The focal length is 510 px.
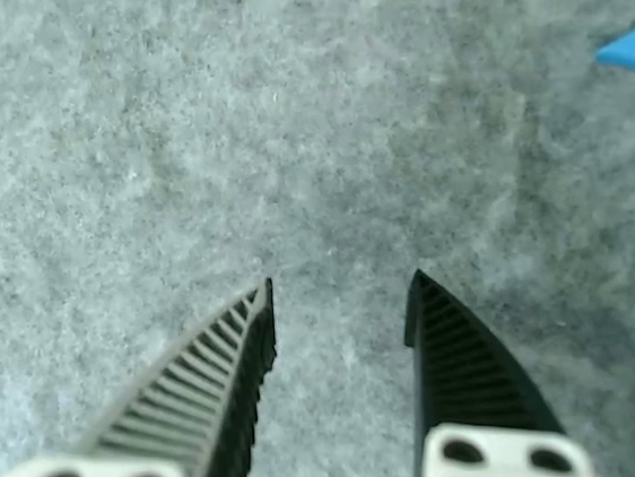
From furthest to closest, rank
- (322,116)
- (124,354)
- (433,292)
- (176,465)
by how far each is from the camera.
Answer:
(124,354) > (322,116) > (433,292) > (176,465)

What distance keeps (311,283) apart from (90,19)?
10.8 centimetres

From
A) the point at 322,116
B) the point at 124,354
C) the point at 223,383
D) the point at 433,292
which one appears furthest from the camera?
the point at 124,354

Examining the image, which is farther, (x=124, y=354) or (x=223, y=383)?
(x=124, y=354)

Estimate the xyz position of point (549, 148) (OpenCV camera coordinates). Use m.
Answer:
(0.056, -0.022, 0.123)

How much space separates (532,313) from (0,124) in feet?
0.577

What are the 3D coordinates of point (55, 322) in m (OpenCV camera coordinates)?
(-0.086, 0.028, 0.171)

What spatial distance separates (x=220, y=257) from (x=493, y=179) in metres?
0.079

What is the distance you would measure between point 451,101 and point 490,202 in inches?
1.10

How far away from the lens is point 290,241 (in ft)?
0.471

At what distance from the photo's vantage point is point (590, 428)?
0.123 metres

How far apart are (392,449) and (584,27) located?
117mm

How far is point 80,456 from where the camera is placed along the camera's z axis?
0.246ft

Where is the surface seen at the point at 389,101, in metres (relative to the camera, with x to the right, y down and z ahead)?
(0.019, -0.036, 0.134)

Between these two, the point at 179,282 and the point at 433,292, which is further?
the point at 179,282

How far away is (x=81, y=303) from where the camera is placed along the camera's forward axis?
0.167m

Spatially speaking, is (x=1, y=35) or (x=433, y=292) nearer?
(x=433, y=292)

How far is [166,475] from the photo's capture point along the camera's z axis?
0.070m

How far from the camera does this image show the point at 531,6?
12.3 cm

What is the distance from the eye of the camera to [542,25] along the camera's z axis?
0.401 ft

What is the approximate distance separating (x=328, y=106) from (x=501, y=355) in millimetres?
79

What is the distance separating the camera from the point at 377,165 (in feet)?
0.445

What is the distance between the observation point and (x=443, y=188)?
13.1 cm
